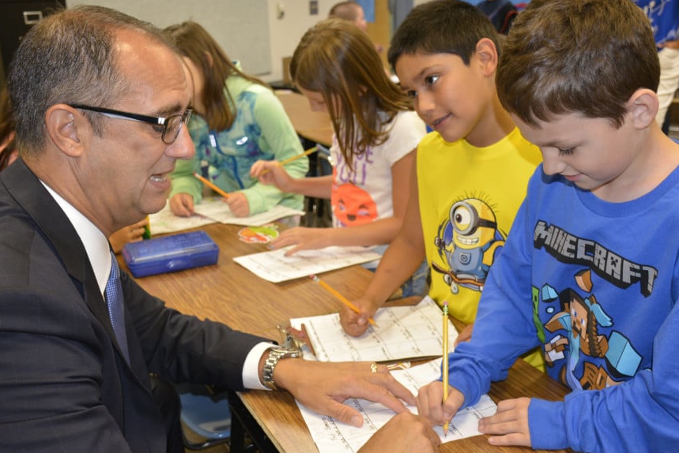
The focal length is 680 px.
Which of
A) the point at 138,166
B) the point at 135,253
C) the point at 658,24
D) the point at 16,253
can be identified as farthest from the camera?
the point at 658,24

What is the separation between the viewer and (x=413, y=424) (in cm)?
110

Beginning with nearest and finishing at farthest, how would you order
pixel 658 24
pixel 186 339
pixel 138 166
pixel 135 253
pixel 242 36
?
pixel 138 166, pixel 186 339, pixel 135 253, pixel 658 24, pixel 242 36

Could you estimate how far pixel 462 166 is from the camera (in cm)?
163

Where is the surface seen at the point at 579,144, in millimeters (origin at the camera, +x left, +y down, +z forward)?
(-368, -127, 1039)

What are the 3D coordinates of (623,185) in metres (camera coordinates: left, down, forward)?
(-0.45, -0.06, 1.08)

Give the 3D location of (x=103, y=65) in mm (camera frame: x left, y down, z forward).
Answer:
(391, -268, 1130)

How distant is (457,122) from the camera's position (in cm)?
158

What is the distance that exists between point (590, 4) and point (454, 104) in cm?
55

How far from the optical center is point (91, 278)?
1133 mm

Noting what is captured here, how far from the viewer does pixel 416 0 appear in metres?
8.07

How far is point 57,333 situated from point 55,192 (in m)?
0.33

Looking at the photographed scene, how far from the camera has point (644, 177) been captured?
1047mm

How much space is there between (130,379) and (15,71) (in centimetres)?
57

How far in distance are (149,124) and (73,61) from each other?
15 centimetres

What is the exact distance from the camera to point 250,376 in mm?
1371

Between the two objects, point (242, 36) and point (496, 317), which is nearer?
point (496, 317)

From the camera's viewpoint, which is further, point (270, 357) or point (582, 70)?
point (270, 357)

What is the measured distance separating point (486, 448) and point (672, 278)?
1.30 ft

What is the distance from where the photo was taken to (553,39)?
1038 mm

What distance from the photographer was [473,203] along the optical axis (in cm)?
159

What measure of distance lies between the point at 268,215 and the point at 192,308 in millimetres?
768

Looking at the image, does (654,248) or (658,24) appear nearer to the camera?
(654,248)
